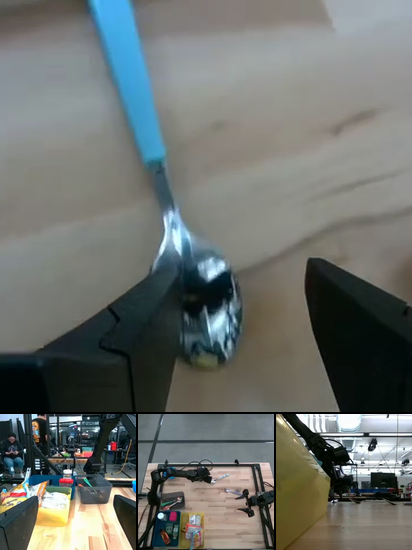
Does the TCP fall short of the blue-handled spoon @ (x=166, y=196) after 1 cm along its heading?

yes

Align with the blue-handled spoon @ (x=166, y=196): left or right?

left

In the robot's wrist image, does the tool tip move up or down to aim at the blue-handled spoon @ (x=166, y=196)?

up

